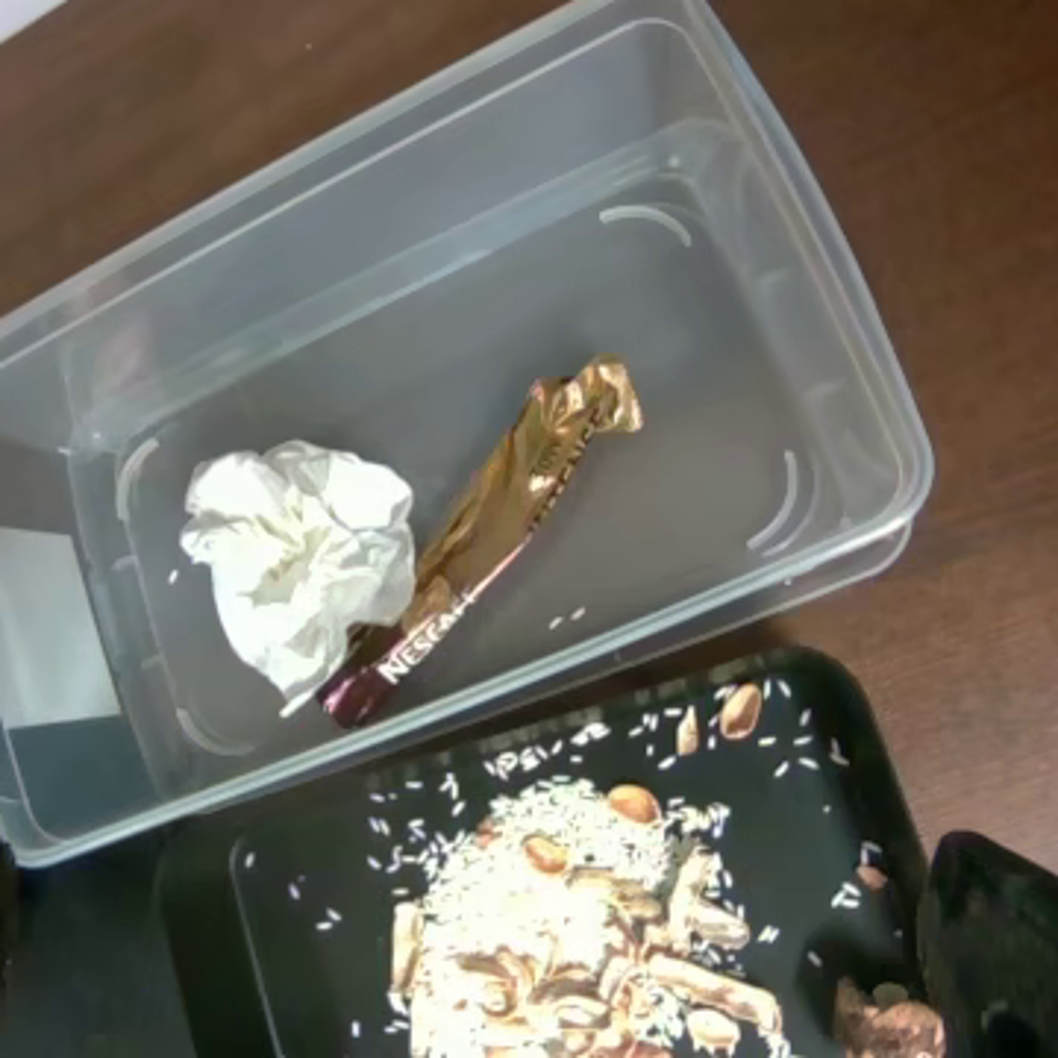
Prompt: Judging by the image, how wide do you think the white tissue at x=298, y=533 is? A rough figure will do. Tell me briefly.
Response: 8 cm

